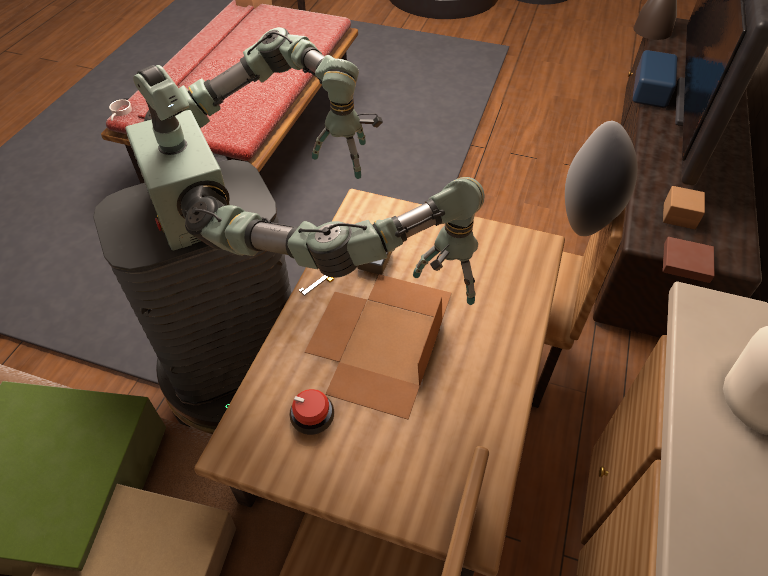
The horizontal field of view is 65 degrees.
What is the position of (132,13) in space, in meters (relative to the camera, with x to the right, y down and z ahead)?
(-1.787, -1.951, 4.297)

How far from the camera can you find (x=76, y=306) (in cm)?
259.1

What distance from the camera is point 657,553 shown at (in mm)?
1155

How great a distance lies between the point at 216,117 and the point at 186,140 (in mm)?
1273

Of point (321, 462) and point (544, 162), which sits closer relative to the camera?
point (321, 462)

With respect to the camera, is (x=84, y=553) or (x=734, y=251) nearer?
(x=84, y=553)

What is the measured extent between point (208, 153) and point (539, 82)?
2815mm

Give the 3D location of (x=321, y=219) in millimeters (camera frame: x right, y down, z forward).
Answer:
(-303, -332, 2929)

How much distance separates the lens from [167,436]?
1.760m

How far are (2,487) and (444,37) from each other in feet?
11.815

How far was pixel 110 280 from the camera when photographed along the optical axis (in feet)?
8.806

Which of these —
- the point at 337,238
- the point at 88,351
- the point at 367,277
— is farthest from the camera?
the point at 88,351

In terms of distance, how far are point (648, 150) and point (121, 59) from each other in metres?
3.206

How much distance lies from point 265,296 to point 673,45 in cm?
262.3

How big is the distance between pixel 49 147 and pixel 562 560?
3.198 metres

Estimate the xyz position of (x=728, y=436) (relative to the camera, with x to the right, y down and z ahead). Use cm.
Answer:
(72.3, 31.2, 127.0)

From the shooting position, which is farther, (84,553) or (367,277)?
(367,277)

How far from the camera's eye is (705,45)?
7.956 feet

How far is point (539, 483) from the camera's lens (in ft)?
6.945

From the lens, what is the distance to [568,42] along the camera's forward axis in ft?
13.228

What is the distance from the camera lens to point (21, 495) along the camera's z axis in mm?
1467

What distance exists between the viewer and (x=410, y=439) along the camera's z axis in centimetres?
144.9

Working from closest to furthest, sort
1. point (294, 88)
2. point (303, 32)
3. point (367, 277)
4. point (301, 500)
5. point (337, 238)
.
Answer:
point (337, 238) → point (301, 500) → point (367, 277) → point (294, 88) → point (303, 32)
